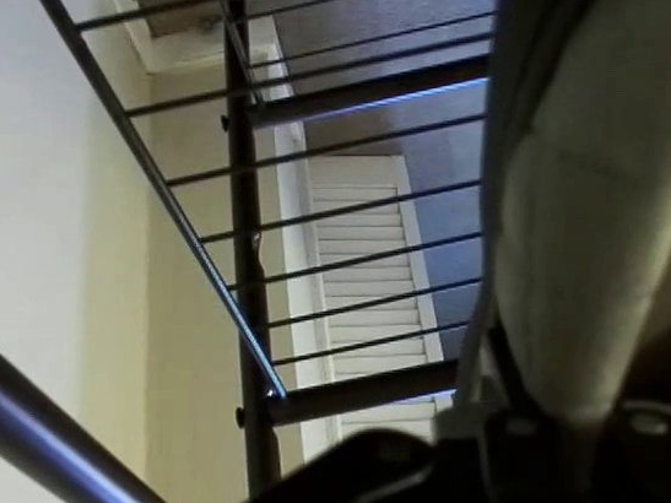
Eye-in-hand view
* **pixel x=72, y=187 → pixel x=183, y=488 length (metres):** 0.400
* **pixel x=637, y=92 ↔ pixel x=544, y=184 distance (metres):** 0.018
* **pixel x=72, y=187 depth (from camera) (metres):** 1.099
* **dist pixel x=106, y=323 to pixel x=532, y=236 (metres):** 1.044
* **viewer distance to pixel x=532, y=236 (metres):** 0.133
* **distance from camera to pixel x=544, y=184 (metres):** 0.130
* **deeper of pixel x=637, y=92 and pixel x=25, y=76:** pixel x=25, y=76
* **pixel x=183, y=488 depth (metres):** 1.143
